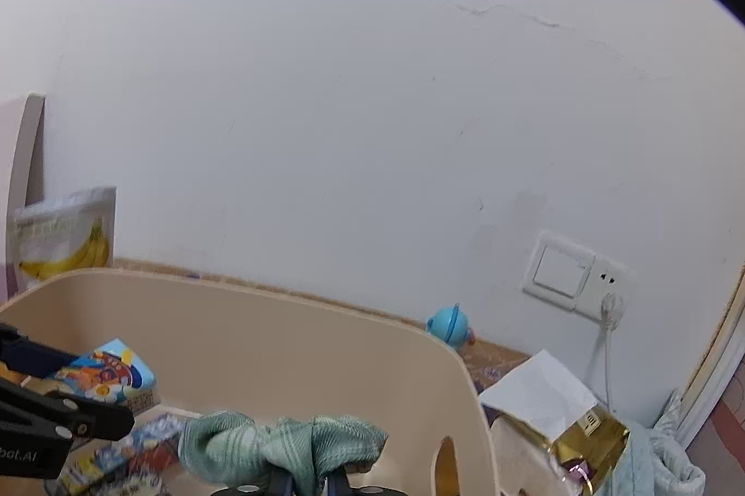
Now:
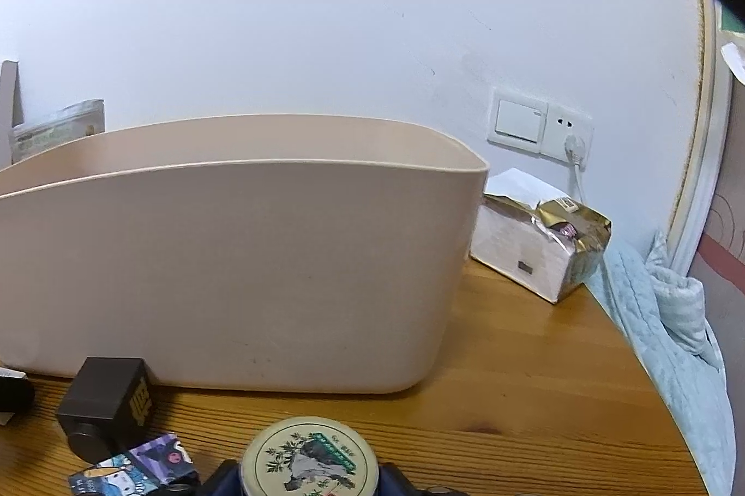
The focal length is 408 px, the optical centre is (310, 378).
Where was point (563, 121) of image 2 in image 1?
[606, 276]
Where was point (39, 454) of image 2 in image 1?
out of view
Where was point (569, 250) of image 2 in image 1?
[575, 493]
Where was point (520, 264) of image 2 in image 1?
[521, 492]
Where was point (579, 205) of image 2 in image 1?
[601, 417]
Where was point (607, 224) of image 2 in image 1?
[625, 435]
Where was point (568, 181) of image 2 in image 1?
[596, 341]
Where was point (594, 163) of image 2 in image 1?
[627, 323]
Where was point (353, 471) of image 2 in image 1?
out of view
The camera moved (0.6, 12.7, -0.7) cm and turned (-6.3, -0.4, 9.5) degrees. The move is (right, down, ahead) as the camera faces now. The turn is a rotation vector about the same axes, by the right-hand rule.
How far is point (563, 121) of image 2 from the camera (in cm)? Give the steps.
Same point in image 1: (606, 276)
Lens distortion: too large to triangulate
Depth: about 42.5 cm
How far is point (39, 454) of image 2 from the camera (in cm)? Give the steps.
Same point in image 1: out of view, so can't triangulate
Depth: about 17.2 cm
